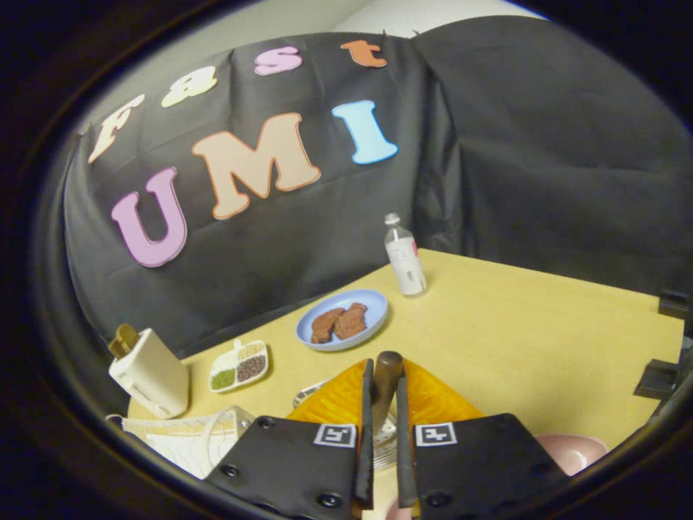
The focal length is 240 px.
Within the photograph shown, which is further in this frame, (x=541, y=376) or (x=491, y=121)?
(x=491, y=121)

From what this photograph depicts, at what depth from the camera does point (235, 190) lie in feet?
2.41

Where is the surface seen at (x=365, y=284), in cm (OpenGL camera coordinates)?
(5.3, -7.9, -66.9)

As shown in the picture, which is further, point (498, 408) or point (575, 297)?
point (575, 297)

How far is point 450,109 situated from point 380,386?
51.30 inches

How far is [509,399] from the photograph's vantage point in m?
0.18

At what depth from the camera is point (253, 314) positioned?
2.668 ft

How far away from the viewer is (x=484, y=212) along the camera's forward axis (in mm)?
933

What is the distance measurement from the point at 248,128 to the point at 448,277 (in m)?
0.90

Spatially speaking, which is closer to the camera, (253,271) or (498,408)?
(498,408)

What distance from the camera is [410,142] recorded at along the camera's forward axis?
0.88 metres

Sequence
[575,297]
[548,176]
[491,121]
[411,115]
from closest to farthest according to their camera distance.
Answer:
1. [575,297]
2. [548,176]
3. [491,121]
4. [411,115]

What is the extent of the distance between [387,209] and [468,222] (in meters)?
0.44

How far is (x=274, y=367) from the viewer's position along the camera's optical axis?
0.41 meters

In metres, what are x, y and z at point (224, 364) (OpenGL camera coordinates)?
(-0.303, -0.271, -0.455)

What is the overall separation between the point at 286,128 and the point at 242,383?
0.92 meters

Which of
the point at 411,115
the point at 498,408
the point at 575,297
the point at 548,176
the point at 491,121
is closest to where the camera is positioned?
the point at 498,408

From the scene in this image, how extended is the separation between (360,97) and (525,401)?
121.3 cm

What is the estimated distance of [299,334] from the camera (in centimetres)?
47.1

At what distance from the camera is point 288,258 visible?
0.83 m

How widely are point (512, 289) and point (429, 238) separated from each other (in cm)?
64.1

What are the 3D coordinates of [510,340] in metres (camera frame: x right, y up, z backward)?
(0.237, -0.137, -0.269)

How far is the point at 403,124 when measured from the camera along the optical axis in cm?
87.4
